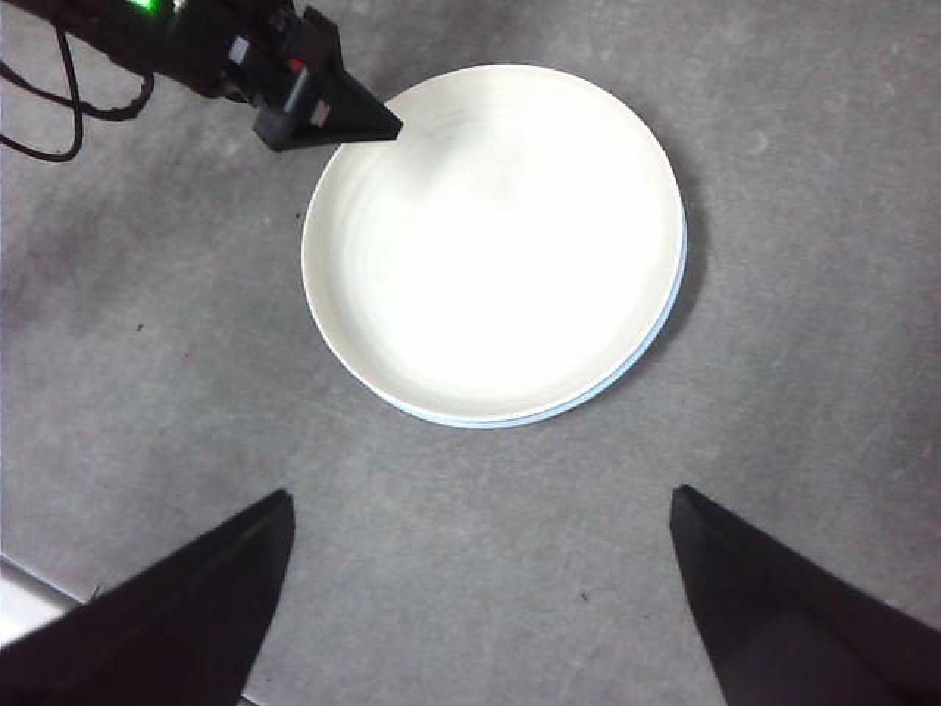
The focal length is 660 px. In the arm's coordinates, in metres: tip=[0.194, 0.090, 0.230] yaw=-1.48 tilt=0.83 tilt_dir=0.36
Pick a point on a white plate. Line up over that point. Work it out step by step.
White plate: at (493, 237)
Where the gripper would land: (606, 596)
Error right in the picture: about -0.048 m
Error up in the picture: about 0.191 m
Picture right, in the arm's axes = (cos(yaw), sin(yaw)) = (cos(-1.48), sin(-1.48)) = (0.091, -0.996)
Picture up, in the arm's axes = (-sin(yaw), cos(yaw)) = (0.996, 0.091)
Move = error right * picture right + error up * picture up = -0.048 * (0.091, -0.996) + 0.191 * (0.996, 0.091) = (0.186, 0.065) m
New position = tip + move = (0.194, 0.090) + (0.186, 0.065) = (0.380, 0.155) m
Length of the move = sqrt(0.186^2 + 0.065^2) = 0.197 m
Lined up before moving (within 0.02 m)? 0.197 >= 0.02, so no
